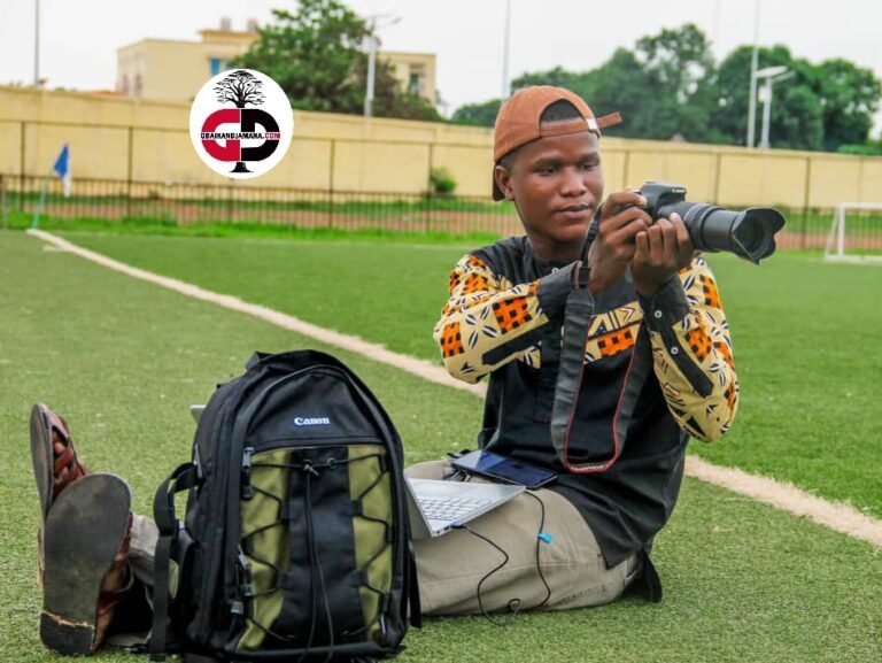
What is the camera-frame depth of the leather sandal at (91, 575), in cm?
297.3
